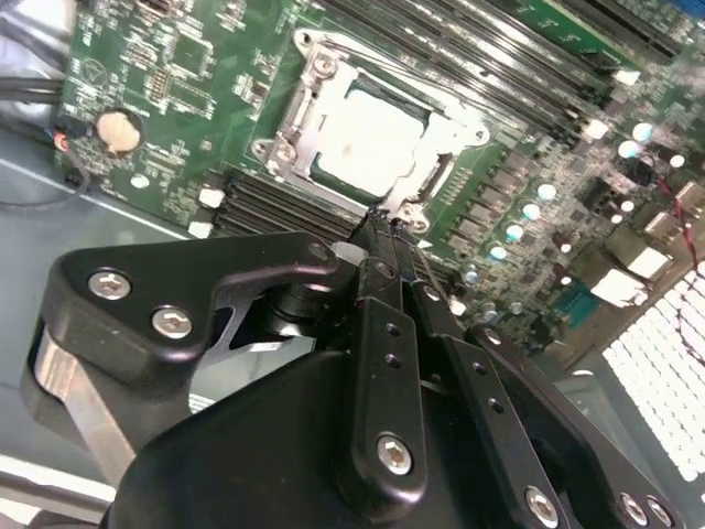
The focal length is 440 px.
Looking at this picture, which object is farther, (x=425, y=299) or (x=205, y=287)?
(x=425, y=299)

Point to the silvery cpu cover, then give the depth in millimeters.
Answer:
(446, 147), 214 millimeters

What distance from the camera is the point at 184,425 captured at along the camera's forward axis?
0.060 metres

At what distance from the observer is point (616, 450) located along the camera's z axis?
0.091 meters

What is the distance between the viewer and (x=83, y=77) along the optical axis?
0.206m

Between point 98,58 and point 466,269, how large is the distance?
216 mm

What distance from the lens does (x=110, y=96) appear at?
0.690 feet

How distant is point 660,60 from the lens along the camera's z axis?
18.7 cm

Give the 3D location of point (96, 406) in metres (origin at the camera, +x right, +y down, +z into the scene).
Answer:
(-0.038, 0.022, 0.065)

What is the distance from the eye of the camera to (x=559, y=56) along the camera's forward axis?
193mm

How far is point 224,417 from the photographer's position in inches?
2.47

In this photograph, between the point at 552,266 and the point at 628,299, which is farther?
the point at 552,266

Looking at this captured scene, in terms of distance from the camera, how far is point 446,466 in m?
0.072

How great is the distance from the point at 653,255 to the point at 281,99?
0.199 meters

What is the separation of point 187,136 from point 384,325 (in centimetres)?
17.4

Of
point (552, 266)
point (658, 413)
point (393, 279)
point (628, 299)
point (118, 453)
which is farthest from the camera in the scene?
point (552, 266)

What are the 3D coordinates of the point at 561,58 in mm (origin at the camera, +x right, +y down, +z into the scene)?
(94, -91, 194)
